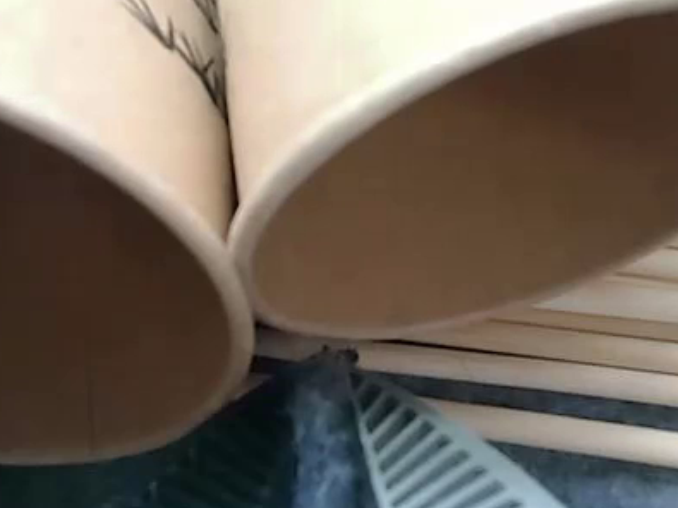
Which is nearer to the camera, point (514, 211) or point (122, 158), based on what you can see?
point (122, 158)

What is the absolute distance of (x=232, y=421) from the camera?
0.115 meters

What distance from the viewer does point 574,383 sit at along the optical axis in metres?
0.133

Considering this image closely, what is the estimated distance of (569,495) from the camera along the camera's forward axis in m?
0.132

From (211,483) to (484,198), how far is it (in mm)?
65

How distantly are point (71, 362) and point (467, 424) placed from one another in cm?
6.7

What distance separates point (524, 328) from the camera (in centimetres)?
13.6

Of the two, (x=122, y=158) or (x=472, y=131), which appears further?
(x=472, y=131)

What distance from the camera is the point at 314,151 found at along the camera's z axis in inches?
2.99

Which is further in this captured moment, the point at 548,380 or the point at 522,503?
the point at 548,380

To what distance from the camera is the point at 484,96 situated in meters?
0.136

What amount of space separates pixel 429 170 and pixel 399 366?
35mm

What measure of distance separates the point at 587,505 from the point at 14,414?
0.312 ft

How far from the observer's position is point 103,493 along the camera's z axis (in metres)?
0.148

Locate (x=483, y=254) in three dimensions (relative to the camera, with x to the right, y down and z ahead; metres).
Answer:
(0.024, 0.000, 0.129)

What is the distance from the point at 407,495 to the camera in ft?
0.311

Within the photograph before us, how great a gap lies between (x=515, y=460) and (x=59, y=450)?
7.5 cm

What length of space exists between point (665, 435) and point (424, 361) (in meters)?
0.042

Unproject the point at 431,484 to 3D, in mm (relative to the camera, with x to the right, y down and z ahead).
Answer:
(12, 29, 96)

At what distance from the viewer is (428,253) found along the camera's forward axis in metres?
0.130

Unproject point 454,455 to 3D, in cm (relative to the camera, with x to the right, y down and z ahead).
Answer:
(1.5, 2.6, 10.1)
